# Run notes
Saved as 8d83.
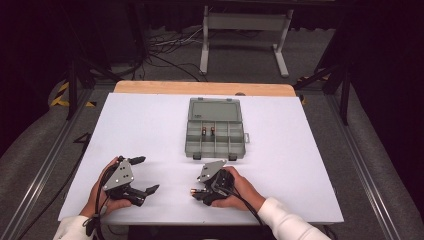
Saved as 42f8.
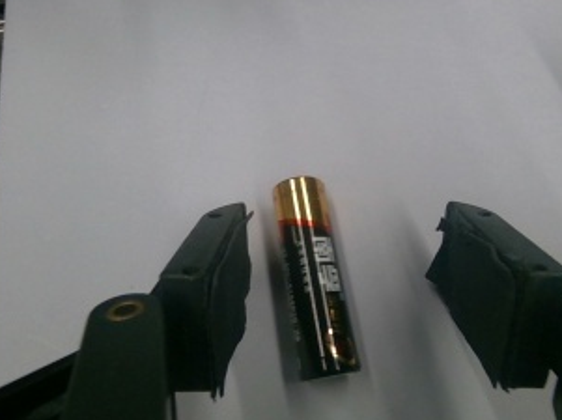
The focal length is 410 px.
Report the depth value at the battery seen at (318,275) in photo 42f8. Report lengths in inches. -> 3.7 inches.
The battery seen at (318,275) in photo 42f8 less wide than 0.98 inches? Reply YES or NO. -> YES.
